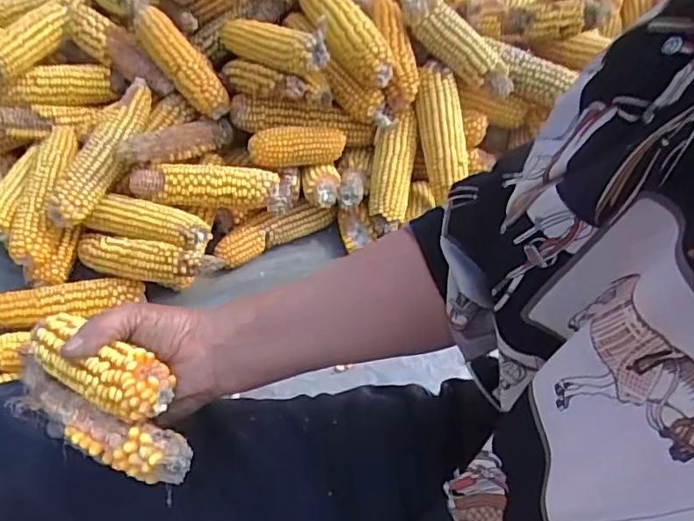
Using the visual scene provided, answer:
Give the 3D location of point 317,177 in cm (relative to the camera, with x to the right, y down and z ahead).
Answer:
(-3.8, -10.3, 74.4)

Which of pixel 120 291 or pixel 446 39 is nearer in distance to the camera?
pixel 120 291

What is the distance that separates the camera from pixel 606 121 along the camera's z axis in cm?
29.3

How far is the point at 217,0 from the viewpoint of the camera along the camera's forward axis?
0.683 metres

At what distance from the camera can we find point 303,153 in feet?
2.414

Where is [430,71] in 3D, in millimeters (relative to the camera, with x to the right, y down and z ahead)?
(100, -231, 759)

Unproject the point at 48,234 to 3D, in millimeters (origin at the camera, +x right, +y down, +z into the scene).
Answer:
(-339, -30, 648)

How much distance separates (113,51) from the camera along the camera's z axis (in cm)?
67.7

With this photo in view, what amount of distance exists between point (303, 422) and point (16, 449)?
0.246 m

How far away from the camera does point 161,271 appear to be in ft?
2.147

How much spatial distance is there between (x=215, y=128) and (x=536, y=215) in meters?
0.515

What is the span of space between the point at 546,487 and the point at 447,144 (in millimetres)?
534

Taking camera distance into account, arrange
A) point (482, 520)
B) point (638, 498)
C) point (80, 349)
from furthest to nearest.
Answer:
1. point (80, 349)
2. point (482, 520)
3. point (638, 498)

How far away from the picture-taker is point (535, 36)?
0.814 m

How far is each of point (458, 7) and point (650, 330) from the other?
67.4 centimetres

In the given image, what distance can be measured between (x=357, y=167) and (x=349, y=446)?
0.408 m

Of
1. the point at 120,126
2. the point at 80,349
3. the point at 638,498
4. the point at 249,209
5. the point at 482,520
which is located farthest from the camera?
the point at 249,209

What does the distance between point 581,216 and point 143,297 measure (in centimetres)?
54.2

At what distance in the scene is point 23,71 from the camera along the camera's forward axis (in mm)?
655

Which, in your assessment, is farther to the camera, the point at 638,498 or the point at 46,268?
the point at 46,268

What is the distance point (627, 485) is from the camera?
0.259m

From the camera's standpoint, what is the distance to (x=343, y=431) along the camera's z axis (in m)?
0.485

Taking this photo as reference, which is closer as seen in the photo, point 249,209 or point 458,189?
point 458,189
